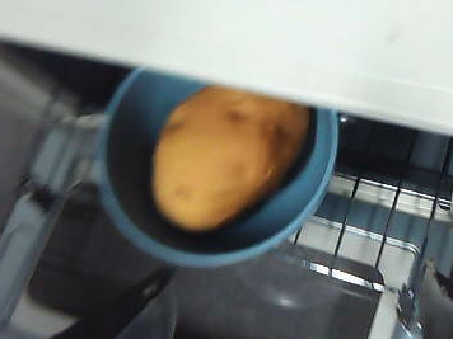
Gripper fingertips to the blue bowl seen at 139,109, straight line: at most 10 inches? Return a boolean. True
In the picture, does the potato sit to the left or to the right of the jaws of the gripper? Left
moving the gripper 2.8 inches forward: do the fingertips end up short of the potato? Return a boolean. True
